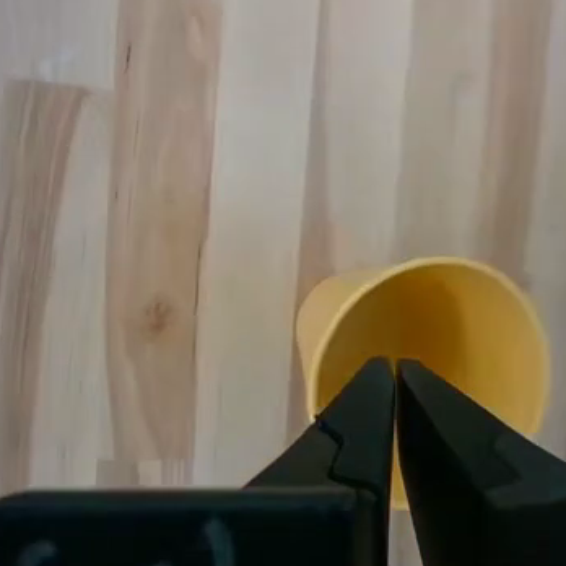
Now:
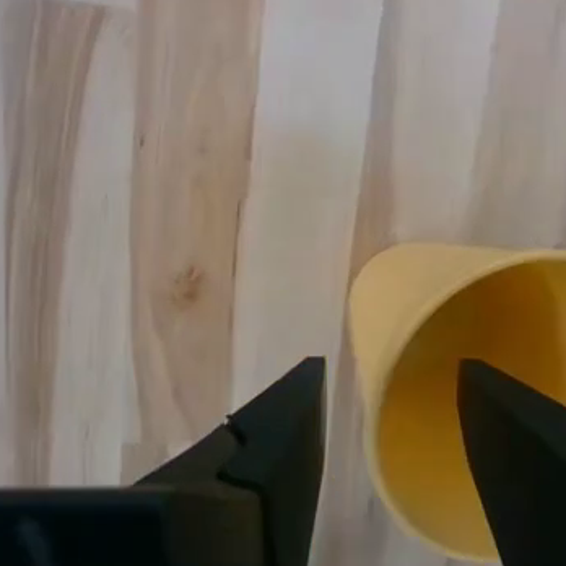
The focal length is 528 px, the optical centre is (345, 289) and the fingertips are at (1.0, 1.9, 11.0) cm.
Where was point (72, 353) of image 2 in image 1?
[52, 380]
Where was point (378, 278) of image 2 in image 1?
[319, 303]
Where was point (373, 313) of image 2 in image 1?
[314, 324]
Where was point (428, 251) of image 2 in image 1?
[357, 275]
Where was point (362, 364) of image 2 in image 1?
[307, 373]
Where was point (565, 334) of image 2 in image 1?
[467, 333]
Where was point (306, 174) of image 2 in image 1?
[256, 221]
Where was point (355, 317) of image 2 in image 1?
[301, 337]
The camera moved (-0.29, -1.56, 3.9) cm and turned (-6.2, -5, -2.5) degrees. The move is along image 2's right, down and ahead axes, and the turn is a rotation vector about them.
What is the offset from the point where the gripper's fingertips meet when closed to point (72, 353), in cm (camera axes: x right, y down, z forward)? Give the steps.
Match in image 1: (52, 380)
Lens distortion: small
Without the rotation = (52, 380) rotated by (6.2, 5, 2.5) degrees = (110, 308)
Disparity in y = 308 - 353 = -45 px
Pixels from centre = 308 - 289 = 19 px
Depth = (focal length · move down - pixels from centre · move ahead) / disparity = (528 · (-1.56) - 19 · 3.9) / (-45) = (-823.68 - 74.1) / (-45) = -897.78 / (-45) = 20.0 cm
Right of the camera = (x - centre x) · depth / focal length = (72 - 345) · 20.0 / 528 = -10.3 cm
Down from the camera = (y - centre y) · depth / focal length = (353 - 289) · 20.0 / 528 = 2.4 cm
Offset = (right, down, depth) - fingertips = (-10.3, 2.4, 20.0) - (1.0, 1.9, 11.0) = (-11.3, 0.5, 9.0) cm
If I closed now, would that point be between the fingertips? no
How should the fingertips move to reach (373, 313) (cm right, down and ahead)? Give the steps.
Match in image 1: (314, 324)
Lens distortion: small
Without the rotation = (314, 324) rotated by (6.2, 5, 2.5) degrees = (360, 266)
Disparity in y = 266 - 313 = -47 px
Pixels from centre = 266 - 289 = -23 px
Depth = (focal length · move down - pixels from centre · move ahead) / disparity = (528 · (-1.56) - (-23) · 3.9) / (-47) = (-823.68 - (-89.7)) / (-47) = -733.98 / (-47) = 15.6 cm
Right of the camera = (x - centre x) · depth / focal length = (373 - 345) · 15.6 / 528 = 0.8 cm
Down from the camera = (y - centre y) · depth / focal length = (313 - 289) · 15.6 / 528 = 0.7 cm
Offset = (right, down, depth) - fingertips = (0.8, 0.7, 15.6) - (1.0, 1.9, 11.0) = (-0.2, -1.2, 4.6) cm
If I closed now, would that point be between the fingertips? no
